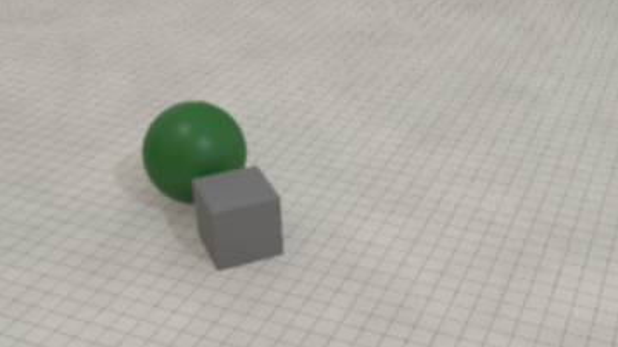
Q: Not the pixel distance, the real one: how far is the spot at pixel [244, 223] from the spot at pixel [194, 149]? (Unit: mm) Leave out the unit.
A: 63
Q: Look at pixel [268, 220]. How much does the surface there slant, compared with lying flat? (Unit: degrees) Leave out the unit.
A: 90
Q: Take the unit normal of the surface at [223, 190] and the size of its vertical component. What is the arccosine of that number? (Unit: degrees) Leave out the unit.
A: 0
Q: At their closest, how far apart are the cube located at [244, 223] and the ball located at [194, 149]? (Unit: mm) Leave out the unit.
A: 11
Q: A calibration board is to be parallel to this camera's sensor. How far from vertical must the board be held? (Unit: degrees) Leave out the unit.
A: 30
